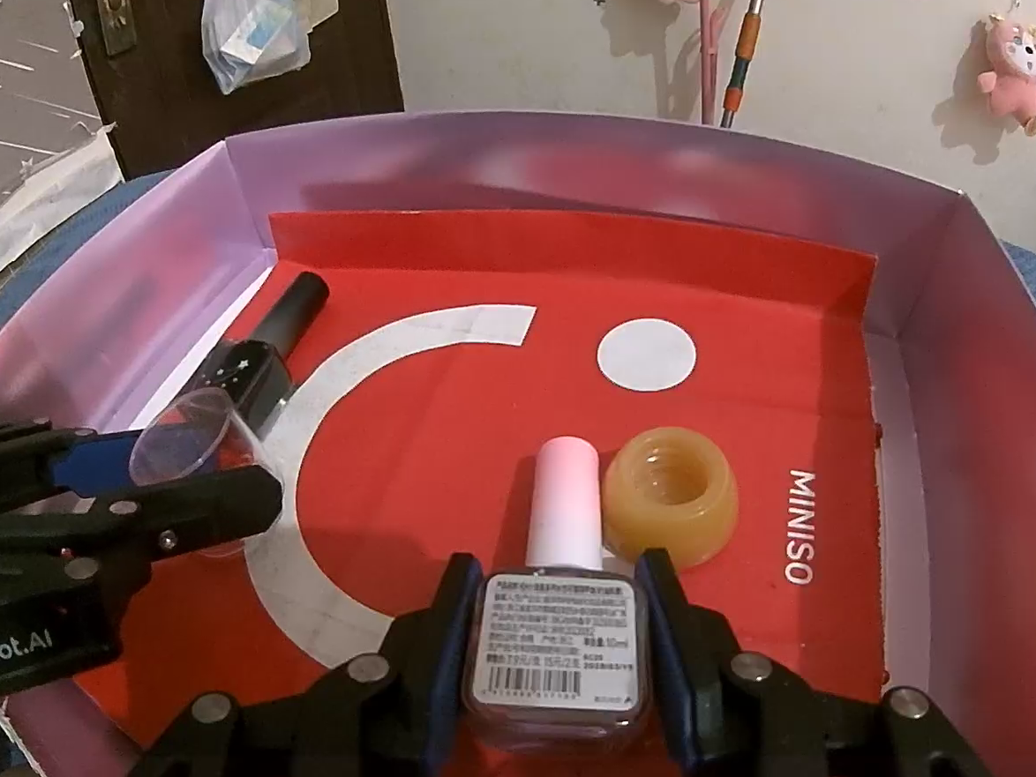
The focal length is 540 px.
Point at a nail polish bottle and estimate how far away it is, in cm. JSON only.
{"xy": [559, 647], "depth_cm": 9.3}
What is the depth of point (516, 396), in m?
0.17
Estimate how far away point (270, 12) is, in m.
0.59
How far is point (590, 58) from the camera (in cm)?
101.1
